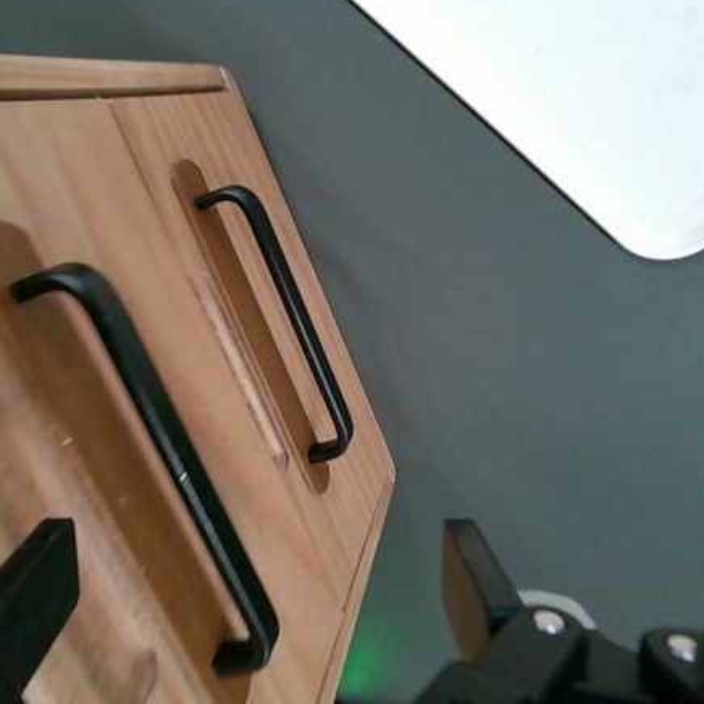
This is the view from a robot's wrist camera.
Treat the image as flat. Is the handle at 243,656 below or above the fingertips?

Below

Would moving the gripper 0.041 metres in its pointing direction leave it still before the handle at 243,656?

Yes

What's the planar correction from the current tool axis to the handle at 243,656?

Left: 0.010 metres, then down: 0.089 metres

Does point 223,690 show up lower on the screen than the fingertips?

Yes

